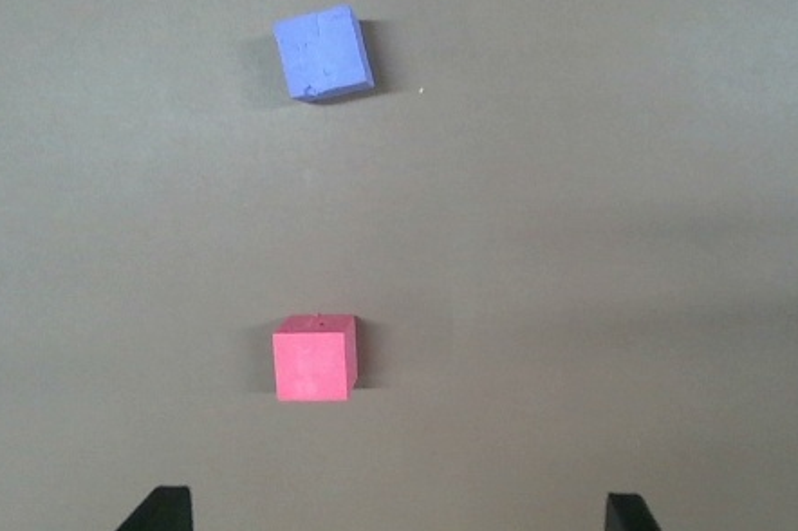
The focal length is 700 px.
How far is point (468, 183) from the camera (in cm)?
61.2
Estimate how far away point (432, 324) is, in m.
0.63
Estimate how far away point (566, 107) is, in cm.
60.0
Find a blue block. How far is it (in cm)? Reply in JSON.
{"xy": [320, 44], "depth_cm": 53.9}
